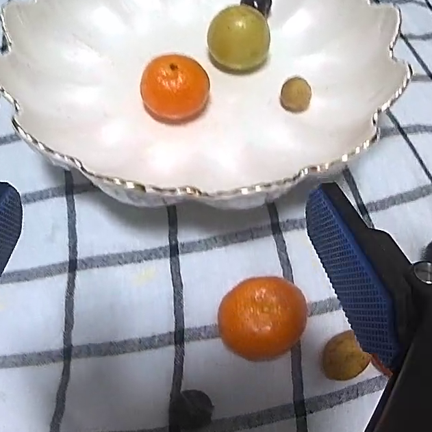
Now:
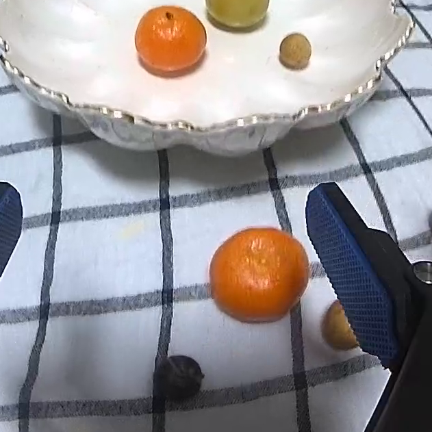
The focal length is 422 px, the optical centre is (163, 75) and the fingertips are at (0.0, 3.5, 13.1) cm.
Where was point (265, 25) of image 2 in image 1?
[266, 65]
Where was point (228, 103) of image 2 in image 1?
[231, 149]
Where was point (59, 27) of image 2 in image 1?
[65, 73]
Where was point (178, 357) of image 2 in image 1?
[190, 391]
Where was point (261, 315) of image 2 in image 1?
[264, 355]
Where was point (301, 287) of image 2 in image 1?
[300, 328]
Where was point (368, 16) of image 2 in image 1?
[367, 56]
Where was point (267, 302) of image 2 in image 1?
[269, 344]
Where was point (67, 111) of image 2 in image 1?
[79, 172]
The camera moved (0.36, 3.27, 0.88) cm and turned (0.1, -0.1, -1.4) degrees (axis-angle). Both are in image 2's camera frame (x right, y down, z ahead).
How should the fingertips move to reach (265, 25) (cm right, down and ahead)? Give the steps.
Match in image 1: (266, 65)
Lens distortion: small
Without the rotation = (266, 65) rotated by (-0.1, 0.1, 1.4) degrees = (267, 68)
Shift in y = 68 - 25 = 43 px
Pixels from centre = 68 - 75 = -7 px
Depth = (focal length × move down - pixels from centre × move ahead) / shift = (422 × 3.27 - (-7) × 0.88) / 43 = (1379.94 - (-6.16)) / 43 = 1386.1 / 43 = 32.2 cm
Right of the camera ≈ 8.0 cm
Down from the camera ≈ -3.9 cm
Offset = (right, down, depth) - fingertips = (8.0, -3.9, 32.2) - (0.0, 3.5, 13.1) = (8.0, -7.4, 19.1) cm
Between the fingers? no
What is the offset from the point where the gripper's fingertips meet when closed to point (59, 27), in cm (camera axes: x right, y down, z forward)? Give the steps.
Match in image 1: (65, 73)
Lens distortion: small
Without the rotation = (65, 73) rotated by (-0.1, 0.1, 1.4) degrees = (66, 71)
Shift in y = 71 - 27 = 44 px
Pixels from centre = 71 - 75 = -4 px
Depth = (focal length × move down - pixels from centre × move ahead) / shift = (422 × 3.27 - (-4) × 0.88) / 44 = (1379.94 - (-3.52)) / 44 = 1383.46 / 44 = 31.4 cm
Right of the camera ≈ -8.0 cm
Down from the camera ≈ -3.6 cm
Offset = (right, down, depth) - fingertips = (-8.0, -3.6, 31.4) - (0.0, 3.5, 13.1) = (-8.0, -7.1, 18.3) cm
Between the fingers? no
